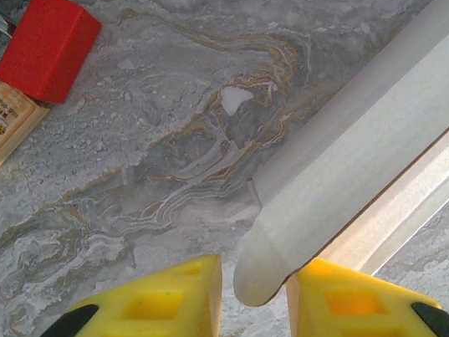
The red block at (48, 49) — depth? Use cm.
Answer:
It's 18.9 cm away.
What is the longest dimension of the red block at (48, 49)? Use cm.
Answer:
It's about 5.9 cm long.
